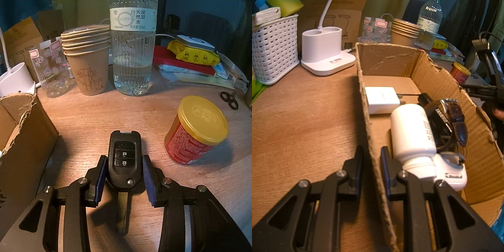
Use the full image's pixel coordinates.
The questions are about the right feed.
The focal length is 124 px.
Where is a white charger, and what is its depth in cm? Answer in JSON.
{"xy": [381, 100], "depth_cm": 15.0}
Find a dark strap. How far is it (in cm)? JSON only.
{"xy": [454, 116], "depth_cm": 9.5}
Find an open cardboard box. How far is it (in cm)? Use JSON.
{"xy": [388, 55], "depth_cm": 19.5}
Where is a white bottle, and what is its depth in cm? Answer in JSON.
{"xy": [412, 130], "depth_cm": 10.6}
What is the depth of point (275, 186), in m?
0.085
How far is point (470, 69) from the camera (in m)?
0.402
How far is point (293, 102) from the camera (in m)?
0.154
